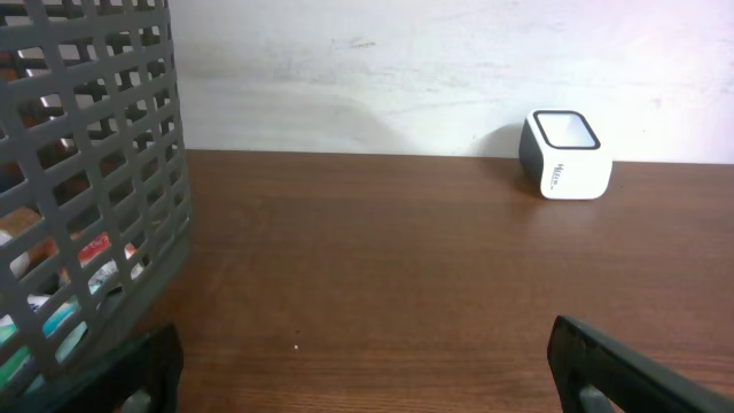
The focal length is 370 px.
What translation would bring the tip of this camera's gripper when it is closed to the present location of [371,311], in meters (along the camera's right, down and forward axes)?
(0.003, 0.057, 0.228)

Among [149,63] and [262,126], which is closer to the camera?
[149,63]

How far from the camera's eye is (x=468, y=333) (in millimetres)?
304

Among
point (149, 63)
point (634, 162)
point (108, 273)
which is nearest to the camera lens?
point (108, 273)

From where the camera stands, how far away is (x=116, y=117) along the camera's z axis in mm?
235

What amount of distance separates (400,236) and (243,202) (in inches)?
8.20

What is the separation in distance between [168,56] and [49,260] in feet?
0.578

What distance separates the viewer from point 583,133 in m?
0.502

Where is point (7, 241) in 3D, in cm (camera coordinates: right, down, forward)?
(-16.7, 1.6, 17.1)

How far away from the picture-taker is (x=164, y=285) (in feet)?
1.108

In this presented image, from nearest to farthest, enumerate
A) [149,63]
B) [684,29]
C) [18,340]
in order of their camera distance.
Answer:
[18,340], [149,63], [684,29]

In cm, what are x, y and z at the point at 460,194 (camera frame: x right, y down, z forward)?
(12.4, -1.7, 50.6)

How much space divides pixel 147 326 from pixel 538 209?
446mm

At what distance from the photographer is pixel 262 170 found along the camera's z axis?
1.833 ft

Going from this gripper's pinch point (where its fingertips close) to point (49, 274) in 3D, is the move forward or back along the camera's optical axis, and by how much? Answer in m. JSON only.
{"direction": "forward", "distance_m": 0.096}

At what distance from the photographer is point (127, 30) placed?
239mm

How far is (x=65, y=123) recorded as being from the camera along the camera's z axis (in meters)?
0.194

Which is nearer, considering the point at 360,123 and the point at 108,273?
the point at 108,273

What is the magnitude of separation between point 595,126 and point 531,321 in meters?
0.414

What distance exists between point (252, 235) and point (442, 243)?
0.689 feet

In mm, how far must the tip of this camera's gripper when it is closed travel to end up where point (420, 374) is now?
201

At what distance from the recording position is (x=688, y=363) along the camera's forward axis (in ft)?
0.928

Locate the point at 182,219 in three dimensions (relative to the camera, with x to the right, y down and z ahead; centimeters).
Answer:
(-17.6, 1.2, 35.1)

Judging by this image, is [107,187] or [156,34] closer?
[107,187]

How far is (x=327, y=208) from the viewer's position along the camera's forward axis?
470 millimetres

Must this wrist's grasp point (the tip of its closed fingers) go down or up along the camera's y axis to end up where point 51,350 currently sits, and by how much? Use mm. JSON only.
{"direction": "down", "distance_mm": 42}

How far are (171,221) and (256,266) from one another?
0.293 ft
